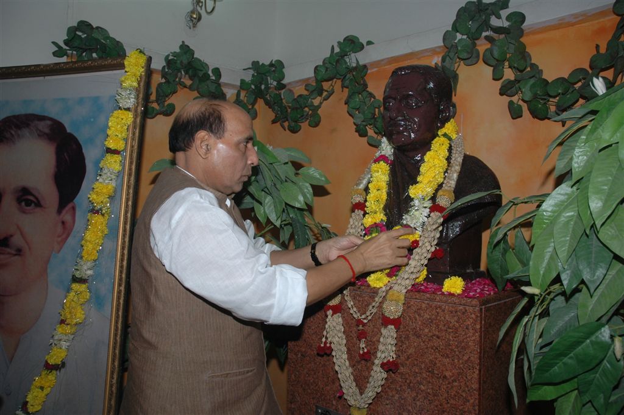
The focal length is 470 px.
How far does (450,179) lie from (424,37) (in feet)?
3.74

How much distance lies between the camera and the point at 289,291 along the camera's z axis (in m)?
1.55

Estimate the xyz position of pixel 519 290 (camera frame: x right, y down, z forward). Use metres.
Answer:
(0.93, 0.37, 2.12)

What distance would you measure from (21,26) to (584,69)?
3064 mm

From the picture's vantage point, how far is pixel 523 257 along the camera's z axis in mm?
1685

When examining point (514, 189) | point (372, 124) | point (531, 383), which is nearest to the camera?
point (531, 383)

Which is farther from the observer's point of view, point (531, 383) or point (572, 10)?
point (572, 10)

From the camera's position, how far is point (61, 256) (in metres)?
2.32

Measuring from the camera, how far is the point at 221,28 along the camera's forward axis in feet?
11.9

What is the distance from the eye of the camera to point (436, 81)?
2135 mm

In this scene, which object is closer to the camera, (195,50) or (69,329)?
(69,329)

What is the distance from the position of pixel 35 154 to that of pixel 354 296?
68.1 inches

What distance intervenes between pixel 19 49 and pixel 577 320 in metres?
3.13

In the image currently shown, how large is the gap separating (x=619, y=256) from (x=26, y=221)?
8.05 ft

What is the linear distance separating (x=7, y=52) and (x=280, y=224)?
189cm

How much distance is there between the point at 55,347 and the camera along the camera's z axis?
2229 millimetres

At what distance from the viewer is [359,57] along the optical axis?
3.14m

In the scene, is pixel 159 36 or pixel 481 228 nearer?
pixel 481 228

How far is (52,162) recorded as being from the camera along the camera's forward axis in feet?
7.75

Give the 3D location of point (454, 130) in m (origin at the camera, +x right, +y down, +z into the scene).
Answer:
(0.69, -0.37, 2.26)

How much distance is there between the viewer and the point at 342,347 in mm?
2098

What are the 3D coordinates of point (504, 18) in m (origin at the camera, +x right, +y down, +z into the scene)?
(1.01, -0.99, 2.48)

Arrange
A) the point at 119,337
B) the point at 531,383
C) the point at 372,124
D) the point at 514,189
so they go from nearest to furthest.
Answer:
the point at 531,383 < the point at 119,337 < the point at 514,189 < the point at 372,124
